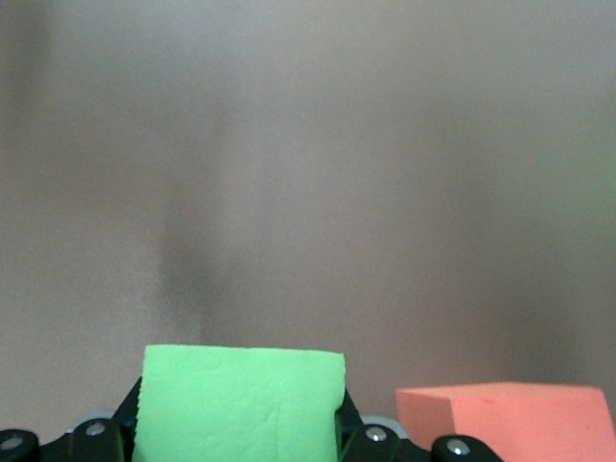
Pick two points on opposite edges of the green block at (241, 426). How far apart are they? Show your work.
True size ≈ 5.4 cm
Edge pixels: (138, 423), (334, 430)
Size in the image = sqrt((334 - 138)^2 + (430 - 423)^2) = 196 px
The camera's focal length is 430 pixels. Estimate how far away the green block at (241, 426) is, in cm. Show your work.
Depth = focal length * true size / size in the image = 430 * 5.4 / 196 = 11.8 cm
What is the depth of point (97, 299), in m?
0.215
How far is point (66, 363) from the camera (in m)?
0.205
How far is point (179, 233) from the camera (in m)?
0.227
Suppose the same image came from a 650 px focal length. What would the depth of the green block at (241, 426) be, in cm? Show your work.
Depth = focal length * true size / size in the image = 650 * 5.4 / 196 = 17.9 cm
